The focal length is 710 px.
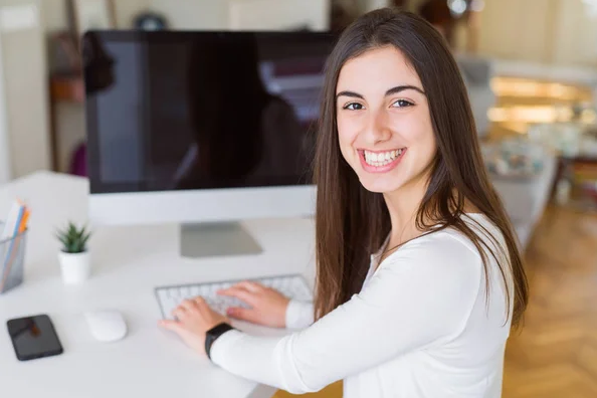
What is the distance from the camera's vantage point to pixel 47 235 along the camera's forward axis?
5.36 ft

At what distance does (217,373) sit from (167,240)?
1.97 ft

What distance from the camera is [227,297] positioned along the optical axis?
1332mm

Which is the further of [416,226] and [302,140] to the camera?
[302,140]

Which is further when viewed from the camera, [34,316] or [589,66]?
[589,66]

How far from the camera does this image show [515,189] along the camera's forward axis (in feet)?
10.9

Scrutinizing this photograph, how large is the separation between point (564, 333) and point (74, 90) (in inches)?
96.9

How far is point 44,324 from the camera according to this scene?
3.94 ft

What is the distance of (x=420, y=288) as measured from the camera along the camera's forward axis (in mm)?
917

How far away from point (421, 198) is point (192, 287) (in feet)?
1.67

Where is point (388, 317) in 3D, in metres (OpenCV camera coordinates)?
(0.12, 0.15, 0.93)

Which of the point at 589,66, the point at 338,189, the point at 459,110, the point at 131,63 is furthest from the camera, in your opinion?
the point at 589,66

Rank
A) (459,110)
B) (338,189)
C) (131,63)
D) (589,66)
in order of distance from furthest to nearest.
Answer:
(589,66)
(131,63)
(338,189)
(459,110)

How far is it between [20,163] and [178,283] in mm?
2282

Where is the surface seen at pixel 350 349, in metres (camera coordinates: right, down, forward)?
(0.07, 0.20, 0.95)

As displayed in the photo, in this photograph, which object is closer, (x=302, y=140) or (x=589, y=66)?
(x=302, y=140)

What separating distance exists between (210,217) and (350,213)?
42 cm

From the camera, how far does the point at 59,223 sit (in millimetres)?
1713

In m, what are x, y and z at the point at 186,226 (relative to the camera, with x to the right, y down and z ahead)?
(-0.27, 0.07, 1.70)

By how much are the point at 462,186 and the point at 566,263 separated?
2.64m

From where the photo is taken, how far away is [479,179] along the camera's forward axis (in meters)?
1.04

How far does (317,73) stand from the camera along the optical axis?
1574 mm

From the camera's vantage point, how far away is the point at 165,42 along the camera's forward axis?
1454 millimetres
